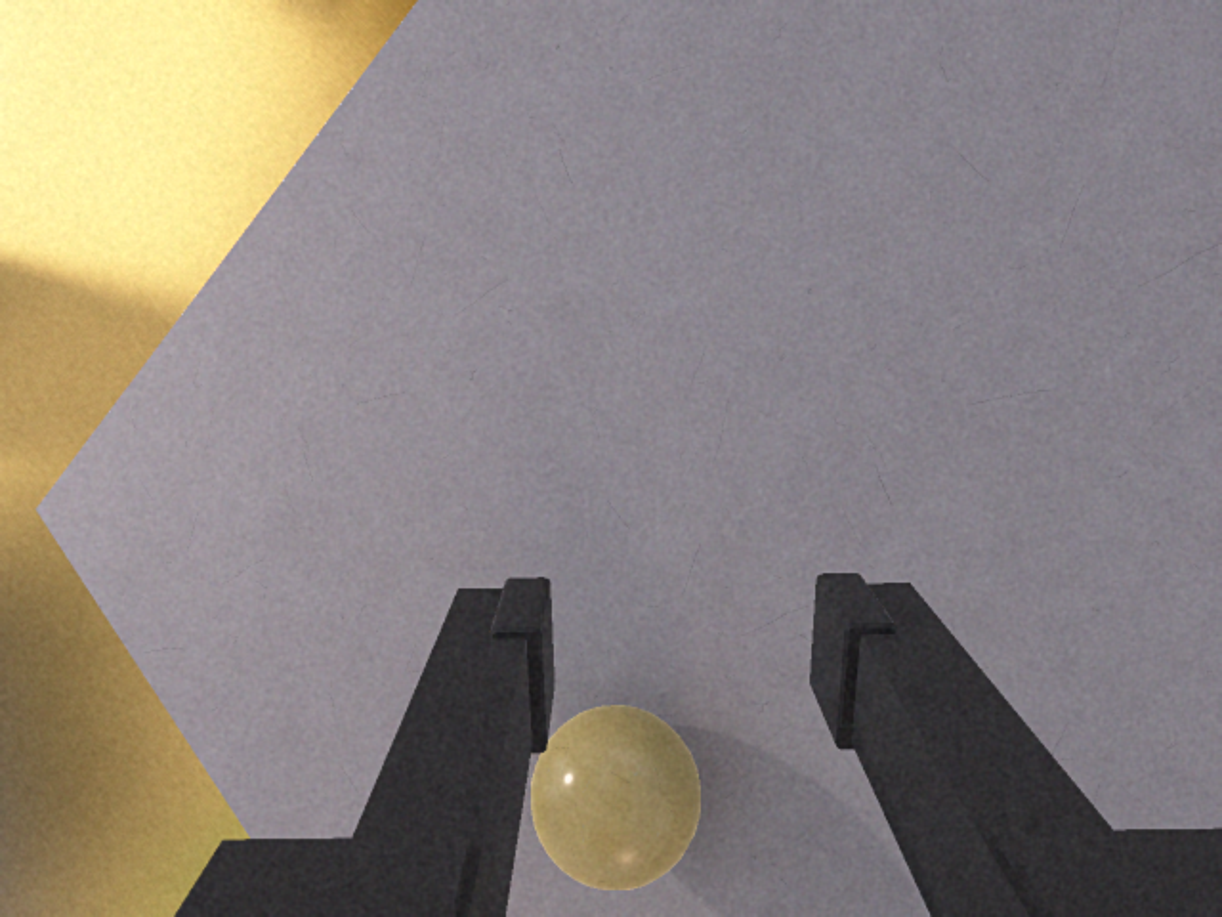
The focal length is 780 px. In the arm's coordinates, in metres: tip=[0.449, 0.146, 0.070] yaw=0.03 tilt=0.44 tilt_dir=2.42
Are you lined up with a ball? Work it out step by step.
Ball: at (615, 797)
Spot straight below the gripper: (792, 538)
Offset right in the image ≈ -0.046 m
Offset up in the image ≈ -0.074 m
Image right, in the arm's axes = (cos(yaw), sin(yaw)) = (cos(0.03), sin(0.03)) = (1.000, 0.030)
Image up, in the arm's axes = (-sin(yaw), cos(yaw)) = (-0.030, 1.000)
Move = offset right * image right + offset up * image up = -0.046 * (1.000, 0.030) + (-0.074) * (-0.030, 1.000) = (-0.044, -0.075) m
New position = tip + move = (0.449, 0.146) + (-0.044, -0.075) = (0.405, 0.071) m
Length of the move = sqrt((-0.044)^2 + (-0.075)^2) = 0.087 m
Lined up (within 0.02 m)? 0.087 >= 0.02, so no
